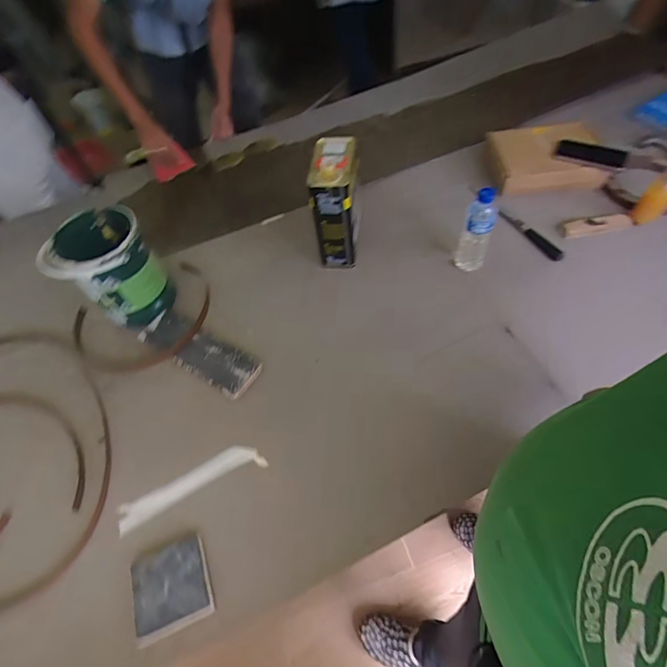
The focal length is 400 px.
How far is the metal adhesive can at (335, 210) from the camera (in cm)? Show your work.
Endpoints: (333, 136), (331, 267)
Actual size: about 30.5 cm
Size in pixels = sqrt((333 - 331)^2 + (267 - 136)^2) = 131 px
Depth = focal length * actual size / size in pixels = 400 * 30.5 / 131 = 93.1 cm
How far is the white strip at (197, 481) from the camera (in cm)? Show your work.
Endpoints: (118, 520), (257, 452)
Actual size: about 28.5 cm
Size in pixels = sqrt((257 - 118)^2 + (520 - 452)^2) = 155 px
Depth = focal length * actual size / size in pixels = 400 * 28.5 / 155 = 73.5 cm
